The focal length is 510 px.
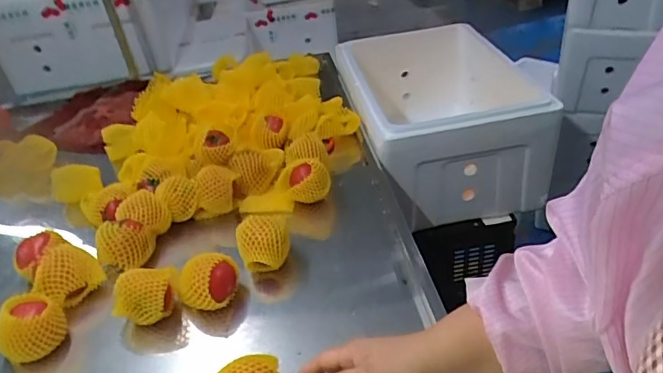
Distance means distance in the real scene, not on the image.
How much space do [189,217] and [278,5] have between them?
109.9cm

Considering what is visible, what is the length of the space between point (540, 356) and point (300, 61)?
96.6 cm

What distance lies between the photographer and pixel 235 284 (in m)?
0.74

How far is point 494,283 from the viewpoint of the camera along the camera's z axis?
0.45 m

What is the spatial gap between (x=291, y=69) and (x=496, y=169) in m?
0.54

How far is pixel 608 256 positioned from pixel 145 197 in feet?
2.33

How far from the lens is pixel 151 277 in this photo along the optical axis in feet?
2.27

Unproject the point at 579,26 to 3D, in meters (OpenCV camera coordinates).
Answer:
(0.629, -0.407, 1.304)

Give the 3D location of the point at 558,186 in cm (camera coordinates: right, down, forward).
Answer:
(67.0, -0.1, 151.7)

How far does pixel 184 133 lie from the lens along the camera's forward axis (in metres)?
0.96

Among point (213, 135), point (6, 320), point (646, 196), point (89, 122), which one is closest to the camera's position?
point (646, 196)

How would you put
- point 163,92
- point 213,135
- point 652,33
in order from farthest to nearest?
point 652,33, point 163,92, point 213,135

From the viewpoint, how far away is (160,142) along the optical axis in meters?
0.97

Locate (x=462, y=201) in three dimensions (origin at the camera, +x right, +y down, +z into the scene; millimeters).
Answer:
(263, 31, 1029)

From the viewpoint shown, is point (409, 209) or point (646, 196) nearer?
point (646, 196)

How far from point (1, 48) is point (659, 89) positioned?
1.51 metres

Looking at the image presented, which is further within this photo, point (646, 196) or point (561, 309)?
point (561, 309)

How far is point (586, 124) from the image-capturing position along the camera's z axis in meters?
1.42

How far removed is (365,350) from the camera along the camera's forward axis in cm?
47.2

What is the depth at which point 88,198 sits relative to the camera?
0.91 metres

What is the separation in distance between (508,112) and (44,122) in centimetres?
100.8

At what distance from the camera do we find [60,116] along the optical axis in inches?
47.06

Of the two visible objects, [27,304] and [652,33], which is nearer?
[27,304]
